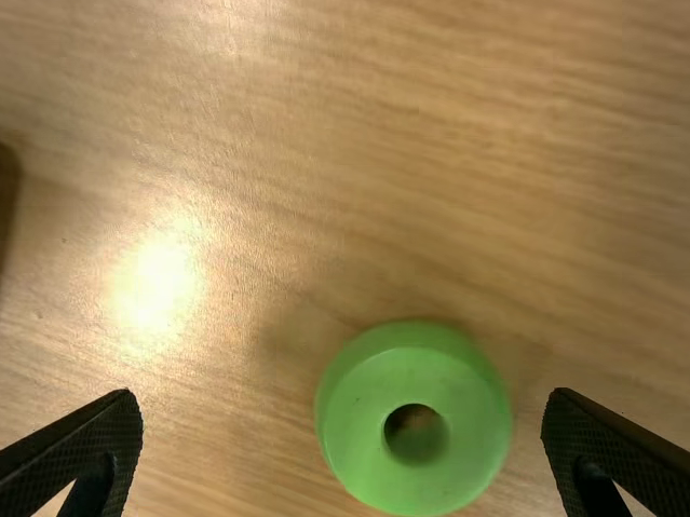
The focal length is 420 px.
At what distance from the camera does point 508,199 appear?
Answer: Somewhere near 4.7 inches.
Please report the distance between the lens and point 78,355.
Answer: Close to 5.3 inches.
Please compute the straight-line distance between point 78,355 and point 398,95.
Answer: Approximately 5.1 inches.
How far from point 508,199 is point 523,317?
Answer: approx 1.4 inches
